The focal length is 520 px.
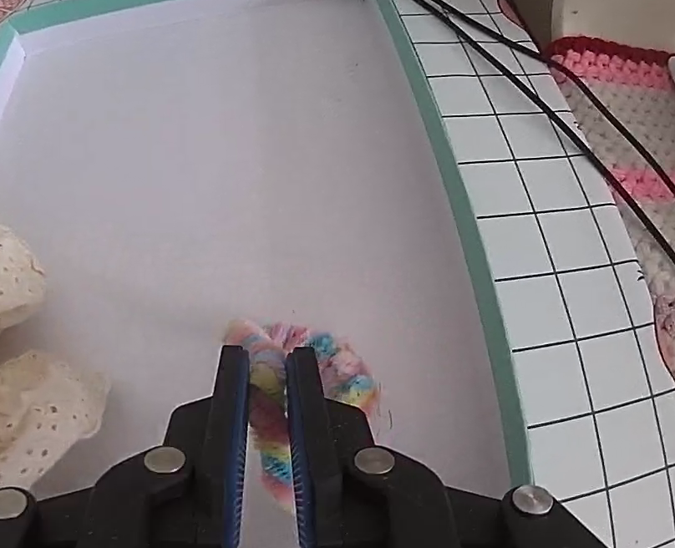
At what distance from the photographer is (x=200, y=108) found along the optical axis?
0.237 metres

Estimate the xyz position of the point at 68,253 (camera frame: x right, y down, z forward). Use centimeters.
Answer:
(-11.5, -0.7, 20.0)

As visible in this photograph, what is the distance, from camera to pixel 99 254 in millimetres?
200

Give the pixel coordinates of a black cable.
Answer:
(500,45)

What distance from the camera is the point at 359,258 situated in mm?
199

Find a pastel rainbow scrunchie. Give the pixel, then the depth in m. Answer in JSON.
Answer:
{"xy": [338, 367], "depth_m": 0.161}

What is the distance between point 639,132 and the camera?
0.800 ft

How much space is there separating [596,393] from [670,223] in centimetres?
10.3

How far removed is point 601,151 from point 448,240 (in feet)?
0.360

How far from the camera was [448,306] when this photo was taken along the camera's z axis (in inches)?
7.42

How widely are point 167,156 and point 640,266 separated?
223mm

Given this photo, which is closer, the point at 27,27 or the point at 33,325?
the point at 33,325

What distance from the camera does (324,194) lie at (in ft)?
0.699

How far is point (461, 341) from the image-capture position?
0.597ft

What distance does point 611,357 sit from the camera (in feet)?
0.598

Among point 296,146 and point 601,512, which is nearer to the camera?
point 601,512

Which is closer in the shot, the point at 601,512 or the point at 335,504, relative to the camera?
the point at 335,504

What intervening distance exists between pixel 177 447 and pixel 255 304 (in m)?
0.105

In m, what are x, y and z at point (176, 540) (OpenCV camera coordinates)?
(-0.023, 0.041, 0.068)
